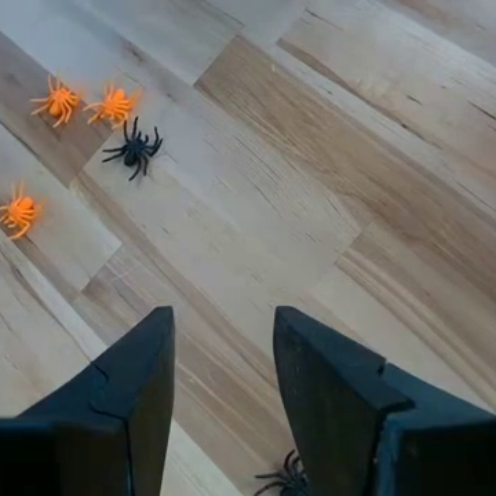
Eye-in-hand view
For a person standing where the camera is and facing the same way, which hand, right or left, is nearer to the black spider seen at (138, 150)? Left
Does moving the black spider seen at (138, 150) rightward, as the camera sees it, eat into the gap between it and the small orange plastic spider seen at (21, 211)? No
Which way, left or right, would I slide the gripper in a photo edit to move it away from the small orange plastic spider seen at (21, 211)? Right
